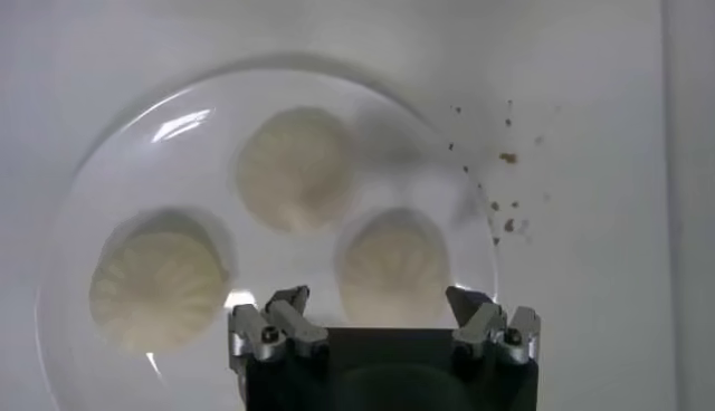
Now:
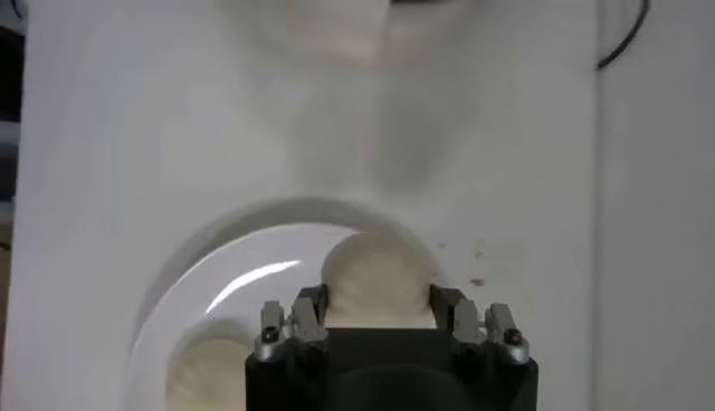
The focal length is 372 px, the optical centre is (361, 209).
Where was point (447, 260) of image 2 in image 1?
[467, 129]
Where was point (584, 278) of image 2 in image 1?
[654, 149]
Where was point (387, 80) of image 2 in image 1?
out of view
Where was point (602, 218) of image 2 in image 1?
[675, 67]
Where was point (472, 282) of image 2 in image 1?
[502, 157]
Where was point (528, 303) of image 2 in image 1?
[580, 183]
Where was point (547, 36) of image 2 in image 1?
out of view
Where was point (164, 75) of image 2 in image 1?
out of view
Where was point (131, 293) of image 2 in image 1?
[56, 184]
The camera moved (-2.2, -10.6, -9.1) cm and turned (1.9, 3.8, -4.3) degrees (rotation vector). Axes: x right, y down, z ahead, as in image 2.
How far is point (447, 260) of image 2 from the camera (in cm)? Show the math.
Same point in image 1: (467, 129)
Lens distortion: small
Without the rotation = (467, 129) rotated by (-1.9, -3.8, 4.3) degrees = (445, 150)
Parallax in y = 150 - 260 = -110 px
Pixels from centre = 150 - 209 = -59 px
Depth = (focal length * move down - pixels from centre * move ahead) / parallax = (372 * (-10.6) - (-59) * (-9.1)) / (-110) = (-3943.2 - 536.9) / (-110) = -4480.1 / (-110) = 40.7 cm
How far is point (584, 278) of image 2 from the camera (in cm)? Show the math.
Same point in image 1: (654, 149)
Lens distortion: small
Without the rotation = (654, 149) rotated by (-1.9, -3.8, 4.3) degrees = (618, 184)
Parallax in y = 184 - 278 = -94 px
Pixels from centre = 184 - 209 = -25 px
Depth = (focal length * move down - pixels from centre * move ahead) / parallax = (372 * (-10.6) - (-25) * (-9.1)) / (-94) = (-3943.2 - 227.5) / (-94) = -4170.7 / (-94) = 44.4 cm
